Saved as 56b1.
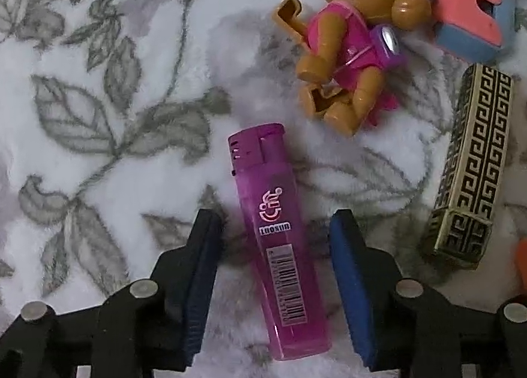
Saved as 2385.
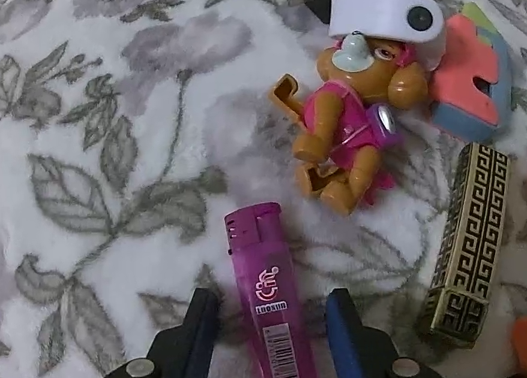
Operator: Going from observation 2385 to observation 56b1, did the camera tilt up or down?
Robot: down
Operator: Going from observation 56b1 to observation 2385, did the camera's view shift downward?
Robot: no
